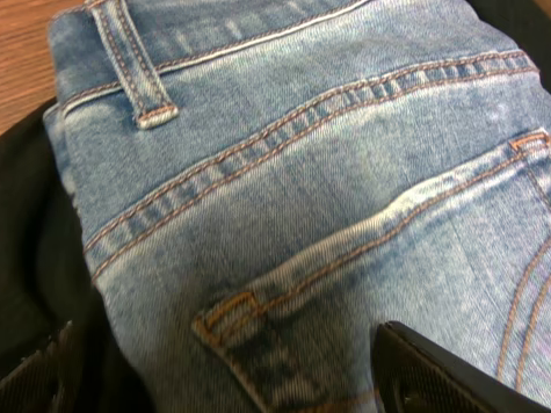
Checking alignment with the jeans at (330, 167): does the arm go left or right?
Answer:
right
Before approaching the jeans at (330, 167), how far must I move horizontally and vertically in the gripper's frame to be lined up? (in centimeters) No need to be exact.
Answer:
right 3 centimeters, then up 3 centimeters
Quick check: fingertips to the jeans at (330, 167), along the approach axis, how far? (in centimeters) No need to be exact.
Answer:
roughly 4 centimeters
